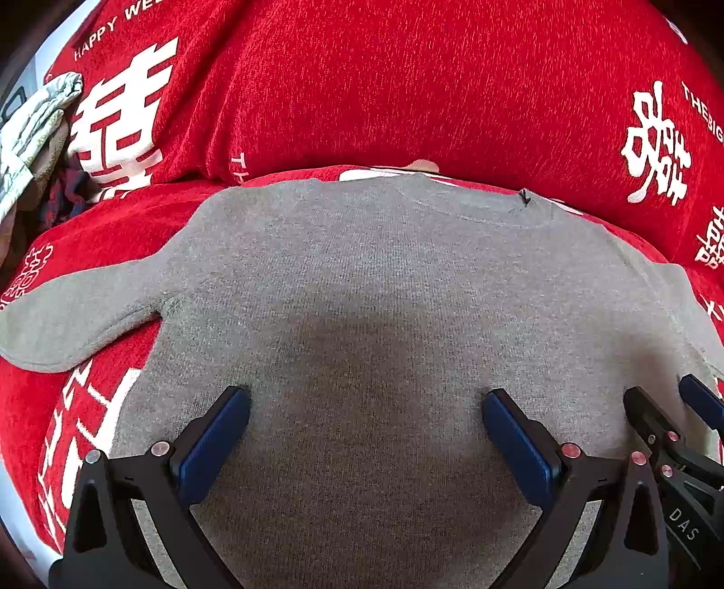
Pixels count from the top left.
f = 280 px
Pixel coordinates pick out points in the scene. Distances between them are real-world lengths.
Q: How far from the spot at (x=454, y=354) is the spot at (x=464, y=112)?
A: Approximately 25.1 cm.
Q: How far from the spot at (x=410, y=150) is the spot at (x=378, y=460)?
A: Approximately 30.3 cm.
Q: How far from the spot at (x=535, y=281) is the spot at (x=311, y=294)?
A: Approximately 14.1 cm.
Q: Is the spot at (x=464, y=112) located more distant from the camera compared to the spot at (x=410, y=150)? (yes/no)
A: No.
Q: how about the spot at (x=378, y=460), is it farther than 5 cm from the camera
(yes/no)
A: Yes.
